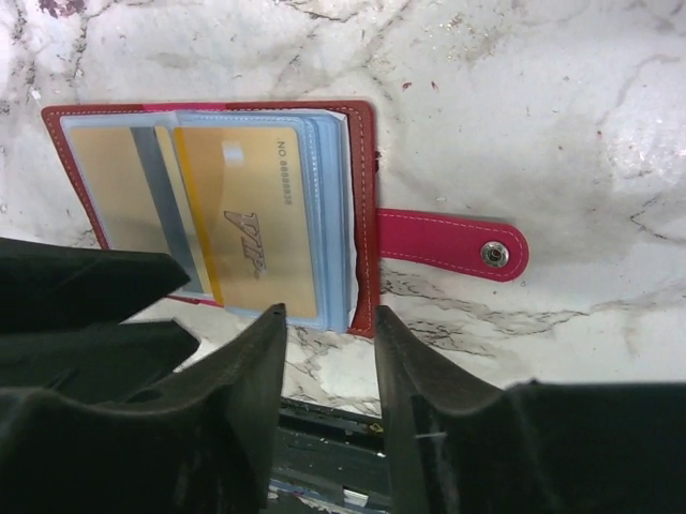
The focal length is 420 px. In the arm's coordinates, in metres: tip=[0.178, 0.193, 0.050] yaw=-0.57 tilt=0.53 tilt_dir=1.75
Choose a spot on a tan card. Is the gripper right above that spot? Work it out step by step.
Tan card: at (241, 171)
Spot straight below the gripper: (365, 266)
Gap right in the picture ≈ -0.051 m
Gap up in the picture ≈ 0.039 m
Picture right, in the arm's axes = (cos(yaw), sin(yaw)) = (cos(-0.57), sin(-0.57)) = (0.842, -0.540)
Picture up, in the arm's axes = (-sin(yaw), cos(yaw)) = (0.540, 0.842)
Move = gap right × picture right + gap up × picture up = -0.051 × (0.842, -0.540) + 0.039 × (0.540, 0.842) = (-0.022, 0.060) m
Target = tip + move = (0.178, 0.193) + (-0.022, 0.060) = (0.156, 0.253) m
Length of the move = √((-0.022)² + 0.060²) = 0.064 m
Lined up (within 0.02 m)? 0.064 ≥ 0.02, so no
